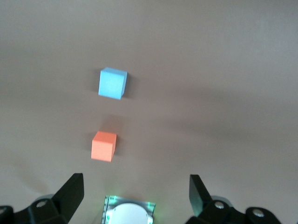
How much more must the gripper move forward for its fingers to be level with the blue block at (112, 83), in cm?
30.6 cm
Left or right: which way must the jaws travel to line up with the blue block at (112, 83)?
left
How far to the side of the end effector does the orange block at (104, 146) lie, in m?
left 0.119 m
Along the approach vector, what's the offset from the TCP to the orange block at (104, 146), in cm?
35.5 cm
